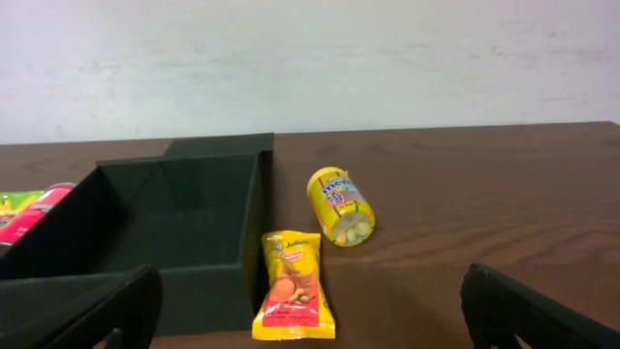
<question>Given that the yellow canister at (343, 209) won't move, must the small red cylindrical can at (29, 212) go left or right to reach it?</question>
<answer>Right</answer>
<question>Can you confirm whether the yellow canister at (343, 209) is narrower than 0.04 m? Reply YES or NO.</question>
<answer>NO</answer>
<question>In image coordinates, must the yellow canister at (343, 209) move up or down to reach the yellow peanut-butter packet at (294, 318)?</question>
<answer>Down</answer>
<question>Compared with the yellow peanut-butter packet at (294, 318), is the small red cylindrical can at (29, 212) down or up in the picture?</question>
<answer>Up</answer>
